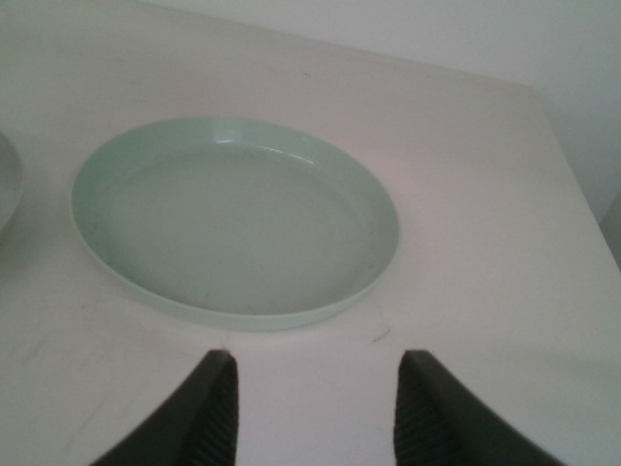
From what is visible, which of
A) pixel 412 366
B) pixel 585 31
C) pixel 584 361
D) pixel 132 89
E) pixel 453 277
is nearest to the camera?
pixel 412 366

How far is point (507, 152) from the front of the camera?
494mm

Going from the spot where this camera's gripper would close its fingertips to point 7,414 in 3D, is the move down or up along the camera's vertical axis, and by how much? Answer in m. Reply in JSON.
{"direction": "down", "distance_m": 0.041}

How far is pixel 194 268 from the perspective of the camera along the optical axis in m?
0.312

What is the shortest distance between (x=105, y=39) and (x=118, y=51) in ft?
0.073

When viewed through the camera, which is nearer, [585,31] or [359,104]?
[359,104]

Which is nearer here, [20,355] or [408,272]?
[20,355]

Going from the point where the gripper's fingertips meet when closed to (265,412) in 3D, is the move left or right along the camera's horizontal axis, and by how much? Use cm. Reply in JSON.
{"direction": "left", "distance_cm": 2.2}

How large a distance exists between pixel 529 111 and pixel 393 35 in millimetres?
152

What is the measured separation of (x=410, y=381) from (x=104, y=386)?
0.608ft

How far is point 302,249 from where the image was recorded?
0.343 metres

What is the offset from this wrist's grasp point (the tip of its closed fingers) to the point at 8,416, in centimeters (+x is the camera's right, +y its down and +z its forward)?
(-12.3, 4.2, 11.2)

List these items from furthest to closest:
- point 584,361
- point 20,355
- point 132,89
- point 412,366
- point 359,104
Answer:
point 359,104 > point 132,89 > point 584,361 > point 20,355 > point 412,366

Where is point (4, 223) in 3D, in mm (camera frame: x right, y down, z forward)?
(-152, -5, 287)

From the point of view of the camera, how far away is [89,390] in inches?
9.72

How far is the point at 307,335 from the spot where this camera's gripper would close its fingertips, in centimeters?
17.7

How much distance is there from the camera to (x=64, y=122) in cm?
39.3

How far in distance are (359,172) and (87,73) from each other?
229 millimetres

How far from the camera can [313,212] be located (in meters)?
0.371

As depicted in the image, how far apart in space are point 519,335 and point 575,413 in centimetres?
4.9

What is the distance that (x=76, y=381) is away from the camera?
249mm

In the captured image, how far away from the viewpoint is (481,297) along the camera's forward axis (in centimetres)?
34.5

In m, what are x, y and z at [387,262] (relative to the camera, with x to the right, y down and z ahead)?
(0.042, 0.016, 0.322)

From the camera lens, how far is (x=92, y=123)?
401 mm

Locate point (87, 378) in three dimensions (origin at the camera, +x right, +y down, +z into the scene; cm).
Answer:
(-9.6, 6.3, 25.1)

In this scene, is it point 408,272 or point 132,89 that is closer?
point 408,272

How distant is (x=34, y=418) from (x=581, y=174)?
2.042 ft
